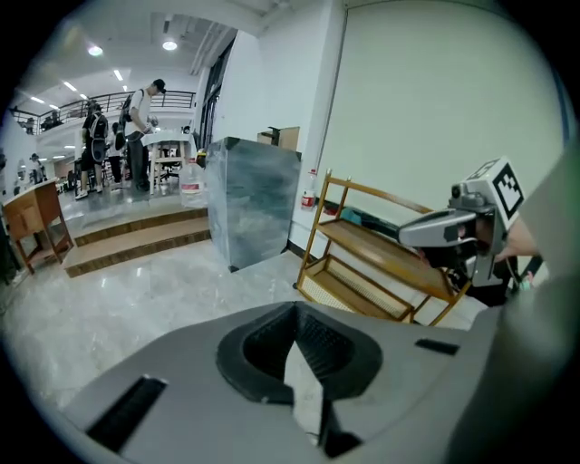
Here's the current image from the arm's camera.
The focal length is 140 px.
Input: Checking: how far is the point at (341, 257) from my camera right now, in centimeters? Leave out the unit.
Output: 89.7
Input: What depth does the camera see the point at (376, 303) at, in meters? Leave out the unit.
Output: 0.738
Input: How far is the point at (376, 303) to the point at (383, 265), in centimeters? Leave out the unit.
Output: 50.0
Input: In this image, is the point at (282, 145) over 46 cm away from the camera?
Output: yes
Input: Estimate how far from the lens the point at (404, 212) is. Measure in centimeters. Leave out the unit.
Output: 69.6
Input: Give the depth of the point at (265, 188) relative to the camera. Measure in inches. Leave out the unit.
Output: 31.8
